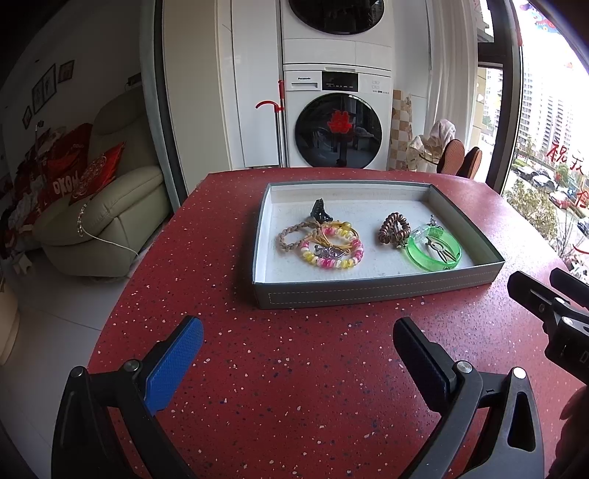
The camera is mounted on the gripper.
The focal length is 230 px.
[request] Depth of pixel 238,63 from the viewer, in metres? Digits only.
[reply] 0.885
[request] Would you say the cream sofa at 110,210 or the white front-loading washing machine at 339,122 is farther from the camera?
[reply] white front-loading washing machine
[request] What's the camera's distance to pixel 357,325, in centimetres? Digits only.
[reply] 19.3
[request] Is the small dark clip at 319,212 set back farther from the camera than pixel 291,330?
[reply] yes
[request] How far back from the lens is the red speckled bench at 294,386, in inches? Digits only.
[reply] 6.0
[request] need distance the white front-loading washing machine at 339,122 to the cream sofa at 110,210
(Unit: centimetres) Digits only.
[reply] 119.2
